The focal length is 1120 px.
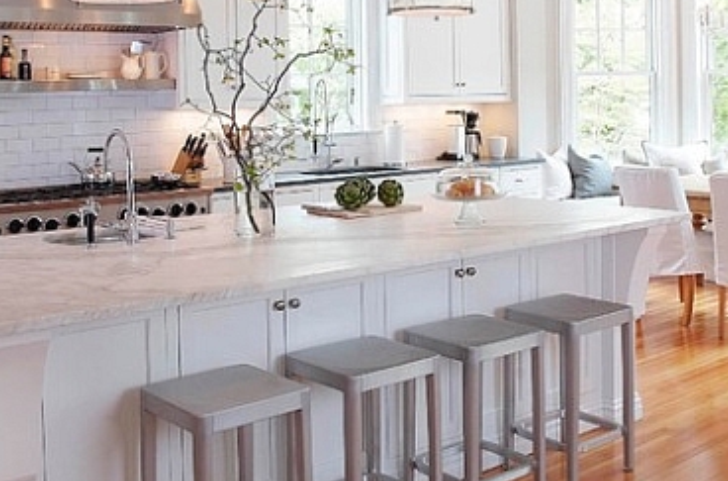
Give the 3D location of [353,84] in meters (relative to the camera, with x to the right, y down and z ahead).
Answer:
(-0.07, -1.10, 7.87)

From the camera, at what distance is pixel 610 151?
8.76 meters

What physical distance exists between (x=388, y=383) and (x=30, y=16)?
10.9 ft

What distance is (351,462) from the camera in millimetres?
3160

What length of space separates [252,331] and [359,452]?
51 cm

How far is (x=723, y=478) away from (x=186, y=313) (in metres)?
2.04

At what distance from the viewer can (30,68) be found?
6.08 meters

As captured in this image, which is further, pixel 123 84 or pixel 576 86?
pixel 576 86

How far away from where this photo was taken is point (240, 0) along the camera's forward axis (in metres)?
6.70

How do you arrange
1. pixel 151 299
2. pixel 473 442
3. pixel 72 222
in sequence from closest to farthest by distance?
1. pixel 151 299
2. pixel 473 442
3. pixel 72 222

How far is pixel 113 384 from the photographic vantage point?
3.14 m

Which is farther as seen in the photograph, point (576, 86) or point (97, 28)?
point (576, 86)

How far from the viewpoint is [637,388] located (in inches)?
202

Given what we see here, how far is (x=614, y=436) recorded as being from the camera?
4190 mm

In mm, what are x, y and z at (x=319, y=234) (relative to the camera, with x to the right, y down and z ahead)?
(-158, -21, 4004)

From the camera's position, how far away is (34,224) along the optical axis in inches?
221

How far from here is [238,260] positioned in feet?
11.3

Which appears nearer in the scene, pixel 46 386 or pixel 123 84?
pixel 46 386

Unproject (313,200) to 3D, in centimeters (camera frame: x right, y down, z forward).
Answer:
(-30, -24, 671)

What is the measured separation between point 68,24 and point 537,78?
12.3ft

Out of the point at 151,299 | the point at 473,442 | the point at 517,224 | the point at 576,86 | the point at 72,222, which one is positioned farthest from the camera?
the point at 576,86

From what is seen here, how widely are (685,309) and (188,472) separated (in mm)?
4034

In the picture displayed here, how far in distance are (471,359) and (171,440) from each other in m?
0.95
